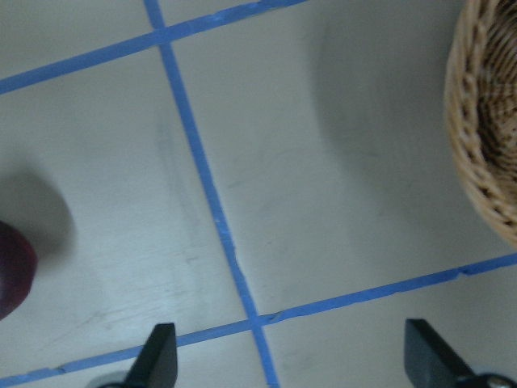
how far till the fingertips are even with the red apple
a: 17.3 centimeters b: 8.6 centimeters c: 6.1 centimeters d: 12.2 centimeters
d
How much lateral travel brings the tool tip in line with the red apple?
a: right by 19.4 centimeters b: left by 19.4 centimeters
b
